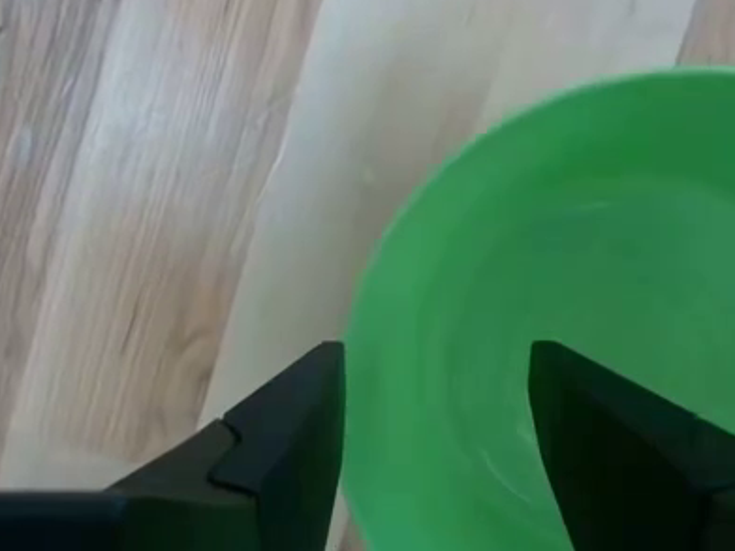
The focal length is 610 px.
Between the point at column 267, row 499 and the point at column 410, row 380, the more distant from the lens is the point at column 410, row 380.
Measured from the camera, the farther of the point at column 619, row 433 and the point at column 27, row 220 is the point at column 27, row 220.
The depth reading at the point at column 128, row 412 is 0.15 m.
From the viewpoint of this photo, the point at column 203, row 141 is 0.15 m away.
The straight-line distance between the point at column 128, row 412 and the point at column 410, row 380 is 0.07 m.
